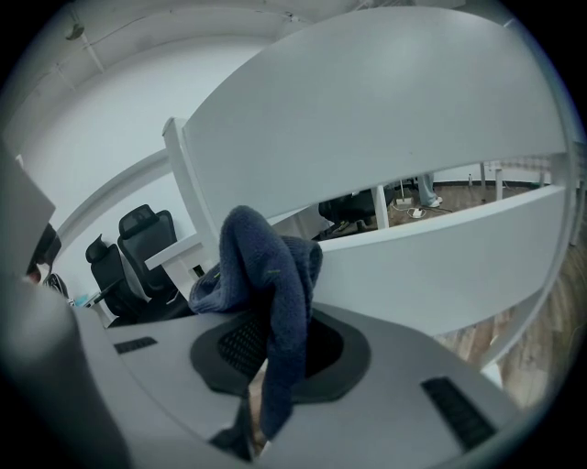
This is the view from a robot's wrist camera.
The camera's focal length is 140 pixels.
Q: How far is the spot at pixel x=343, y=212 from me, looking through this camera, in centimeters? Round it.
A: 98cm
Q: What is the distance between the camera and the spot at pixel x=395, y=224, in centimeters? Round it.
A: 128cm
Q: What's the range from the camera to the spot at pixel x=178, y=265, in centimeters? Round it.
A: 27cm
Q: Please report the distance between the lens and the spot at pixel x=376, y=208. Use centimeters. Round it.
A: 68cm
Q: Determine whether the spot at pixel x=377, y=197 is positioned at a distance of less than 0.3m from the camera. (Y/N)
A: N
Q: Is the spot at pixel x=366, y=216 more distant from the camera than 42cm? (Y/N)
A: Y
